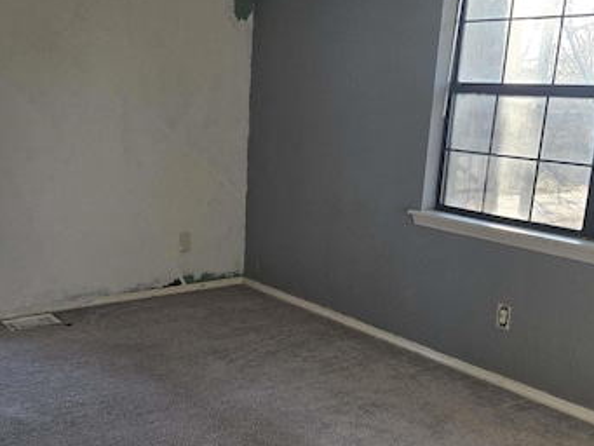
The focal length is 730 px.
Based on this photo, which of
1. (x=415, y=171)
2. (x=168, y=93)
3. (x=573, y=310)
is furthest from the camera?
(x=168, y=93)

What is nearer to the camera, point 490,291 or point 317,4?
point 490,291

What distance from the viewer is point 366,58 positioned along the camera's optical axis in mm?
4136

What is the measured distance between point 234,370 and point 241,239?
1688mm

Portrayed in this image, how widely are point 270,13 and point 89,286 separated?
2078 millimetres

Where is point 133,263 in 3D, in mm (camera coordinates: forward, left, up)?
(4634, 1050, -266)

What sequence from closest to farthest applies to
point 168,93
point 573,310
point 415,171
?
point 573,310 → point 415,171 → point 168,93

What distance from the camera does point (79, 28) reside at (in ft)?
13.8

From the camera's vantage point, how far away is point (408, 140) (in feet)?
12.9

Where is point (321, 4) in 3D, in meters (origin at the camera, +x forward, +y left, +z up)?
(4.40, -0.14, 1.26)

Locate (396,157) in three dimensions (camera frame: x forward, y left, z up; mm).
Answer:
(4012, -536, 346)

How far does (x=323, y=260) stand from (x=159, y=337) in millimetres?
1147

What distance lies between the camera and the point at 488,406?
3.27 m

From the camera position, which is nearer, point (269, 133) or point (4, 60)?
point (4, 60)

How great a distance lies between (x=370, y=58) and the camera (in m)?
4.12

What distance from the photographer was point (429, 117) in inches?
150

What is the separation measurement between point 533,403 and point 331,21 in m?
2.40

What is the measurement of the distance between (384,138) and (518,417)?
1.67 metres

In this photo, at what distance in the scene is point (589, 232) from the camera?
325 cm

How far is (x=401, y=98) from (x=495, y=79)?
52 cm

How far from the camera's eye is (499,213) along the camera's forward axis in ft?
11.9

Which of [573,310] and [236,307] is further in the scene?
[236,307]

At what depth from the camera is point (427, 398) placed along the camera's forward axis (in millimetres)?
3334
